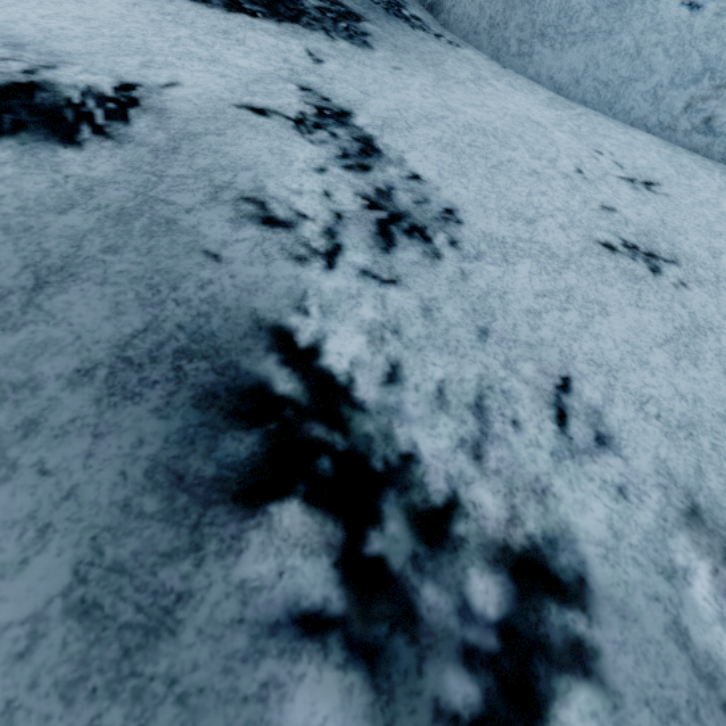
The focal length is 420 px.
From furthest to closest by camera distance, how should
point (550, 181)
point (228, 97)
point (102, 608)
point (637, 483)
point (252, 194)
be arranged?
1. point (550, 181)
2. point (228, 97)
3. point (252, 194)
4. point (637, 483)
5. point (102, 608)

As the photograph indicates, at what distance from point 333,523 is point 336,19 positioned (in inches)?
95.3

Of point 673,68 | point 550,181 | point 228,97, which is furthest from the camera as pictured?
point 673,68

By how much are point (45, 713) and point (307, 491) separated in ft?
1.09

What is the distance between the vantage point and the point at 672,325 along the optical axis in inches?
44.1

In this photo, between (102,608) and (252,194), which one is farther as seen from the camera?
(252,194)

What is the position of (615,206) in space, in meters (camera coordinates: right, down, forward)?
(0.91, -0.57, 1.58)

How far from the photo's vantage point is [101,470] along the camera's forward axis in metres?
0.53

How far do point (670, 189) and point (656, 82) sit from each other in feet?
3.77

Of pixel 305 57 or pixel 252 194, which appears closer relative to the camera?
pixel 252 194

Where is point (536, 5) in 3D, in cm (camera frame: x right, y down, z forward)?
(114, -236, 278)

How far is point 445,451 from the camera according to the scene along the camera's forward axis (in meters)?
0.67

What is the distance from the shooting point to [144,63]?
1.13 m

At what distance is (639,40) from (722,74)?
1.67 feet

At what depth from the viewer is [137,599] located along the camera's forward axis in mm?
474

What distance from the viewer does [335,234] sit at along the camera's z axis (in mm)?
909

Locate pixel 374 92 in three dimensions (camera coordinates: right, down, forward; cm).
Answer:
(4, -104, 160)

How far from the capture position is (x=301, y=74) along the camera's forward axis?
146 cm

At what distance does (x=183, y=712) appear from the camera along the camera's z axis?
434 mm

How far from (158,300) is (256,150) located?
0.54m

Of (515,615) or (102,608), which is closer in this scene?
(102,608)

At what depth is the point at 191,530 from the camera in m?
0.52

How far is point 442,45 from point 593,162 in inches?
53.3
